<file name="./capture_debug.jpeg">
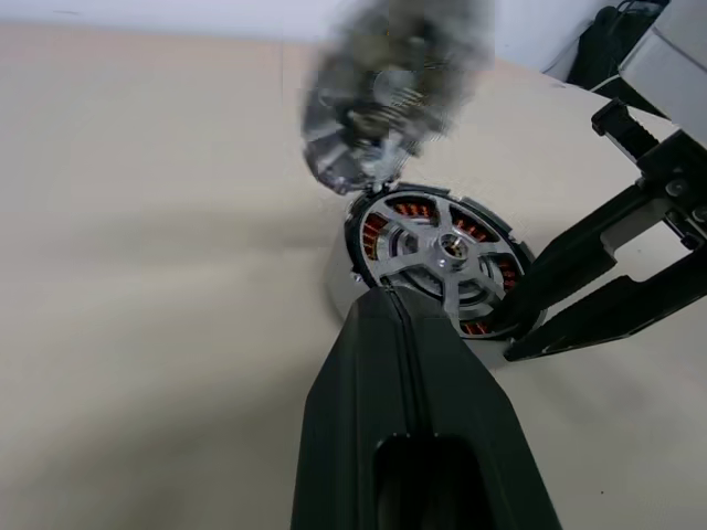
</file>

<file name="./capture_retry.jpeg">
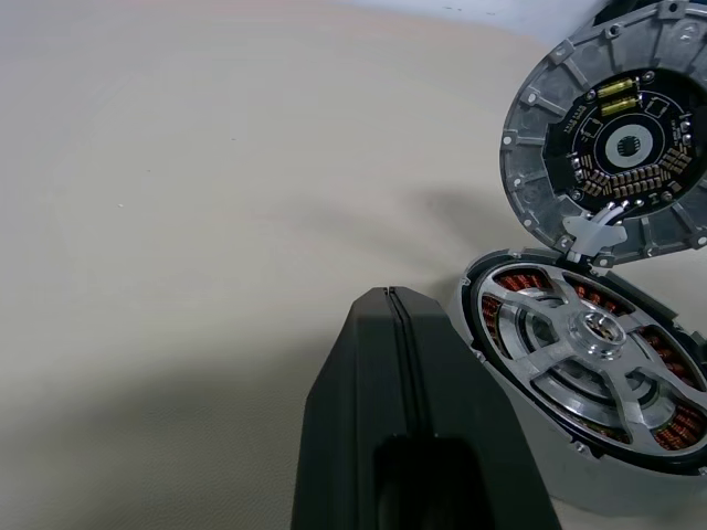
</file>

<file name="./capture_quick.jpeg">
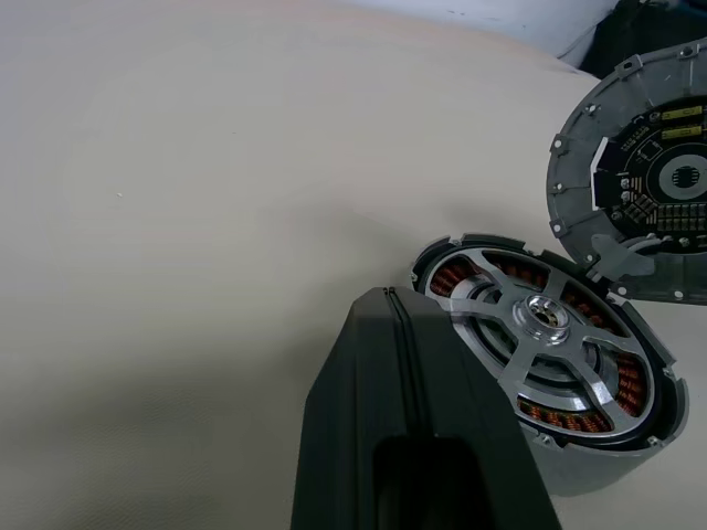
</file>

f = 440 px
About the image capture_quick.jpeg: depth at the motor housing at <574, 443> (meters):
0.11
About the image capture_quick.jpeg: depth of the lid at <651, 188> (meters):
0.15
